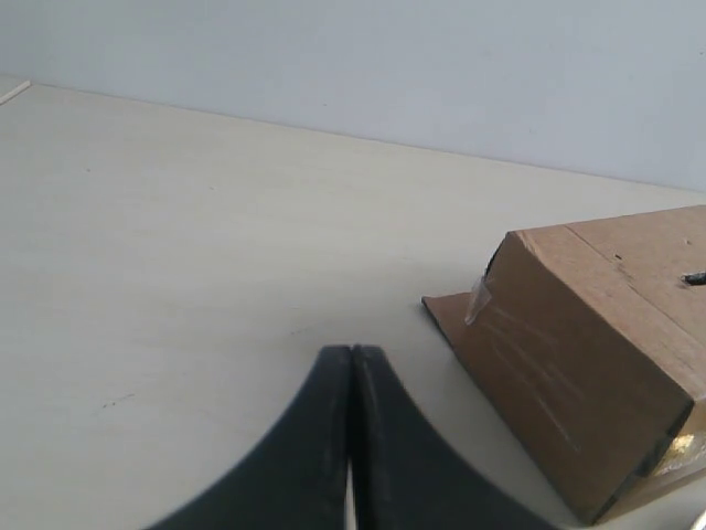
Which is nearest the camera out of the box @ 590,353 and the spot at 423,490?
Options: the box @ 590,353 | the spot at 423,490
the spot at 423,490
Which is nearest the camera out of the spot at 624,403 and the spot at 468,346?
Options: the spot at 624,403 | the spot at 468,346
the spot at 624,403
Which is nearest the camera out of the spot at 634,265 and the spot at 136,489?
Options: the spot at 634,265 | the spot at 136,489
the spot at 136,489
depth from camera for the spot at 574,420
Options: 28.4 cm | 61.6 cm
28.4 cm
